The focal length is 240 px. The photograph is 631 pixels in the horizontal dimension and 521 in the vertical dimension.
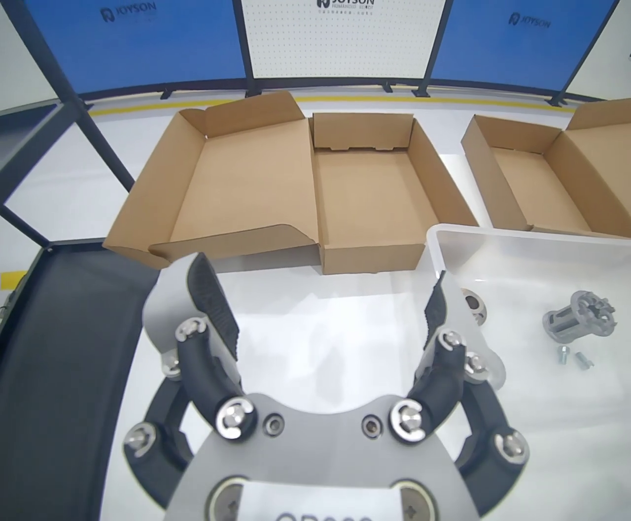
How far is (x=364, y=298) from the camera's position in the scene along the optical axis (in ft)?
1.06

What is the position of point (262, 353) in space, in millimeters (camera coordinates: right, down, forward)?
(-60, 113, 286)

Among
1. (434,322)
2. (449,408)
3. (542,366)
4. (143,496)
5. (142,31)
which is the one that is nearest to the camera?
(449,408)

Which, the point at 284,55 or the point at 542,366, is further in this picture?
the point at 284,55

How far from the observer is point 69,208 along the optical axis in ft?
3.53

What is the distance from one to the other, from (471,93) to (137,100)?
2.55 metres

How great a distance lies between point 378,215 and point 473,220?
140 mm

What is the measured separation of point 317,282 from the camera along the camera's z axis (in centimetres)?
33.7

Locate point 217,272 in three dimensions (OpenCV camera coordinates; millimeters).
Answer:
(-140, 16, 346)

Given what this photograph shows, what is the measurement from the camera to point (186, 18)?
1.37m

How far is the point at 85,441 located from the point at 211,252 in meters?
0.44

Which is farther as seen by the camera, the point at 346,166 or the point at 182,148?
the point at 346,166

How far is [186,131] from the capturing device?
1.364 ft

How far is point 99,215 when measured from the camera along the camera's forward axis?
1.04 meters

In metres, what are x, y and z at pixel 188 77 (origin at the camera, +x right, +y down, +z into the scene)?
(-0.904, -1.339, 1.635)

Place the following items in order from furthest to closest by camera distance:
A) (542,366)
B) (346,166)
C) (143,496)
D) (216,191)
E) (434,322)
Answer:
1. (346,166)
2. (216,191)
3. (542,366)
4. (143,496)
5. (434,322)

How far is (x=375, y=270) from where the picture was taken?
0.34 metres

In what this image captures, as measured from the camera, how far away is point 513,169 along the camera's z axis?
0.47 meters

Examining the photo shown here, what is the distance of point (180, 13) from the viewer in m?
1.34

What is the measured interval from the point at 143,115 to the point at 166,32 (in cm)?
56.6

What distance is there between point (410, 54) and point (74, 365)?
228.9 cm

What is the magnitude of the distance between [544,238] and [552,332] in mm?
130

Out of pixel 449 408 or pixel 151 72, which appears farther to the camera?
pixel 151 72
